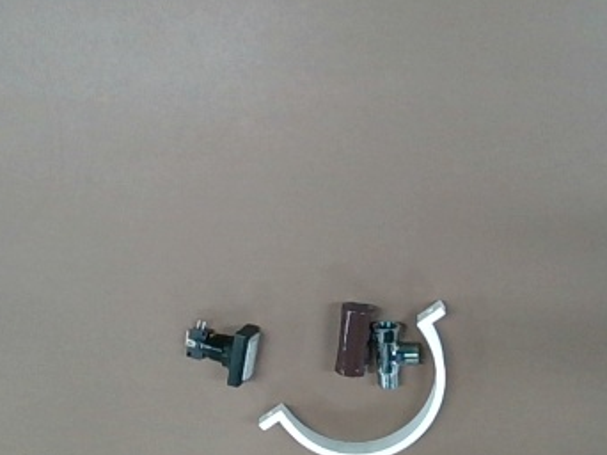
Guess how far pixel <235, 192> is from the lens.
=> around 612 millimetres
Tell me the distance from the viewpoint to pixel <34, 48>.
=> around 611 millimetres
Please verify whether the lens is less than 270 millimetres from pixel <86, 132>. Yes or no?
=> no
